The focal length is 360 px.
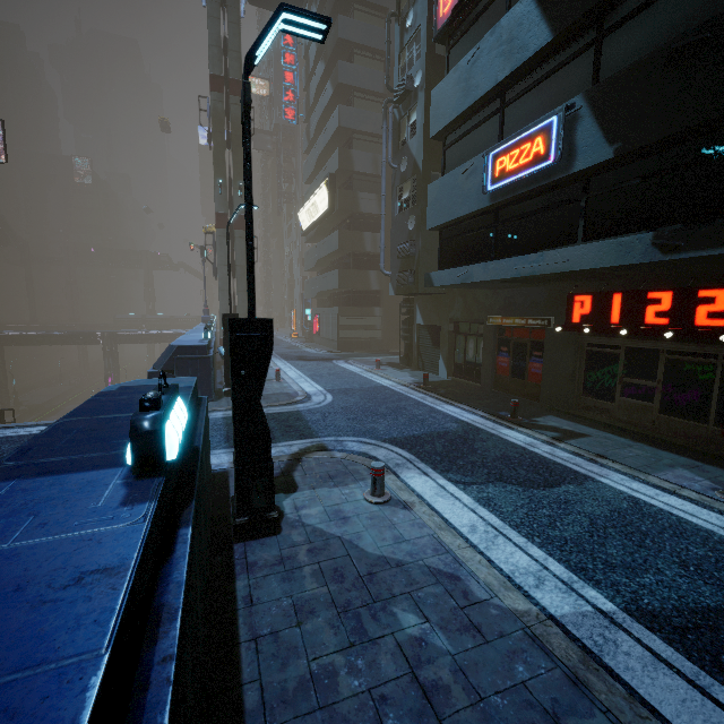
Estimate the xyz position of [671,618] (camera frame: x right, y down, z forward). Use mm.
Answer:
(3235, 2679, 3785)

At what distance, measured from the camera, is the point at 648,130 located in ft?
20.3

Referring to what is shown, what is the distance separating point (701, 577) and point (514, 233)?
790 centimetres

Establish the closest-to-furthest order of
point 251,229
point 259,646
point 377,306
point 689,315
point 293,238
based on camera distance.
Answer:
point 259,646 → point 251,229 → point 689,315 → point 377,306 → point 293,238

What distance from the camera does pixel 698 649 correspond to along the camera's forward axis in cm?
343

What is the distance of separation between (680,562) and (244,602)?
5.40 m

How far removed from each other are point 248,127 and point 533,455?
811 centimetres

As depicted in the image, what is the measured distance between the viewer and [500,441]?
896cm

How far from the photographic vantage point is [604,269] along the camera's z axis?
7434 mm

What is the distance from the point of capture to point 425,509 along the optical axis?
578 centimetres

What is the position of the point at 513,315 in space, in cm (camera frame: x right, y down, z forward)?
(550, -171, 1318)

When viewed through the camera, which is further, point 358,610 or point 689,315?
point 689,315

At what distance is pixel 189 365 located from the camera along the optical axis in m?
12.1

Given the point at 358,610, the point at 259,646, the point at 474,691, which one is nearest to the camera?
the point at 474,691

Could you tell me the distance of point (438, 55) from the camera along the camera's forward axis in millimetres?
15305

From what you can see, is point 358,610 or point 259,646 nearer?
point 259,646

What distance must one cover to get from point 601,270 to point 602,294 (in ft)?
8.71

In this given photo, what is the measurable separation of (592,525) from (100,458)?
249 inches

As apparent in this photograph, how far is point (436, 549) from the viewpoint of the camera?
485 cm

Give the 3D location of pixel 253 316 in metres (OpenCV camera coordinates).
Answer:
(-1.43, -0.61, 4.79)

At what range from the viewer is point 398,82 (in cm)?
1741

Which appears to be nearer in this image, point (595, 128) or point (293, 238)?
point (595, 128)

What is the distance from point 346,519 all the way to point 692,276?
363 inches
